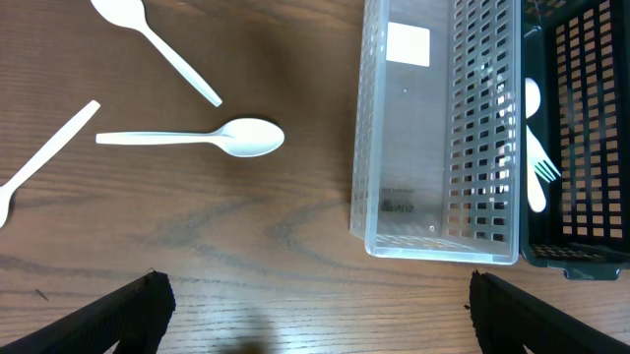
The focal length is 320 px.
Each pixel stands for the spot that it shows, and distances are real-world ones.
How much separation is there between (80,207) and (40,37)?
15.8 cm

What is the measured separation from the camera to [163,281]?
9.6 cm

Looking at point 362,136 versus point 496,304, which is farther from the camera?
point 362,136

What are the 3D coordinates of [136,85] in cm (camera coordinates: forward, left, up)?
(29.6, 16.9, 8.6)

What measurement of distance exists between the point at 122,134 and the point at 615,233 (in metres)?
0.468

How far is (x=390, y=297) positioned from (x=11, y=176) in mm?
359

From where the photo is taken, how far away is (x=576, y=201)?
335mm

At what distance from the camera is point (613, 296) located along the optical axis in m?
0.375

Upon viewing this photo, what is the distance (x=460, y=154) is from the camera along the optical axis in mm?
326

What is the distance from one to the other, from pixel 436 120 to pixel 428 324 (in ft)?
0.713

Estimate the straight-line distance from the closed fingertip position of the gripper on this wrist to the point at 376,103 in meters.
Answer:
0.184

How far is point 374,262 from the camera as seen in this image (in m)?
0.323

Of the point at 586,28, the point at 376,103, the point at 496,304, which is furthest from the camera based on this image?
the point at 586,28

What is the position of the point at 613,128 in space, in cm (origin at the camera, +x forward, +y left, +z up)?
(30.9, -28.9, 4.8)

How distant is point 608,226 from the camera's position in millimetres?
304

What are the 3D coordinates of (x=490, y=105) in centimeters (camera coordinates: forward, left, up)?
(29.3, -16.0, 6.6)

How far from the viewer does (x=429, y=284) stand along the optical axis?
0.332 metres

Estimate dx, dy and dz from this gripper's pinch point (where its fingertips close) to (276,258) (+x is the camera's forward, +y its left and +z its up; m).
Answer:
(0.210, 0.039, -0.043)

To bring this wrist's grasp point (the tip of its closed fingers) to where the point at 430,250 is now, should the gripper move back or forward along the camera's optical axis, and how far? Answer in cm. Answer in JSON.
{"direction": "forward", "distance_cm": 14.2}

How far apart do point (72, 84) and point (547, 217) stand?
1.651 feet

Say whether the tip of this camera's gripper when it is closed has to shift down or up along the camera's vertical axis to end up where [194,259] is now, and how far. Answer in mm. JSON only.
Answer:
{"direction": "down", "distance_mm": 41}

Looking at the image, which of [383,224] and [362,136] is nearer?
[362,136]

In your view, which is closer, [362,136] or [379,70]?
[379,70]

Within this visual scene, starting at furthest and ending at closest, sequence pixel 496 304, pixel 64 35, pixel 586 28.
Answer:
pixel 586 28, pixel 64 35, pixel 496 304

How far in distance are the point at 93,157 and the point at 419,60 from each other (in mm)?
342

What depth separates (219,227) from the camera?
0.298 m

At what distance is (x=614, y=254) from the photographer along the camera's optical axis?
0.962 feet
